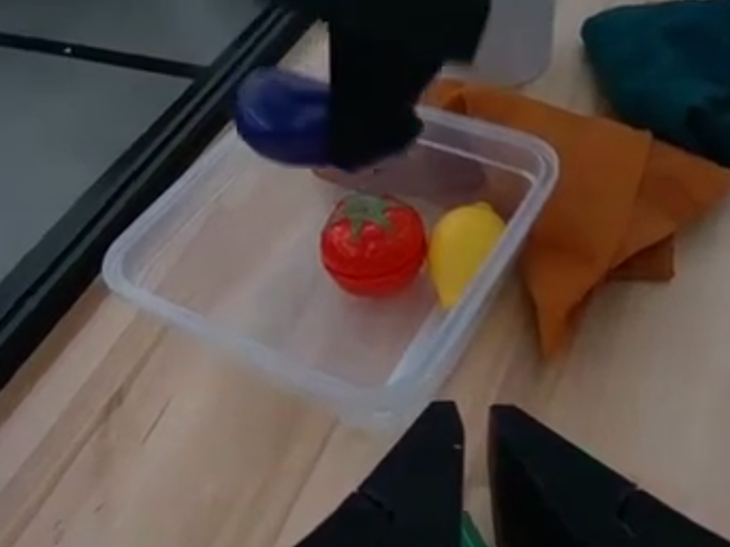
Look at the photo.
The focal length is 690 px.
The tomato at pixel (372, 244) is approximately 5 centimeters in width.
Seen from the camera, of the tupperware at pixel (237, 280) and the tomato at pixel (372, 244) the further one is the tupperware.
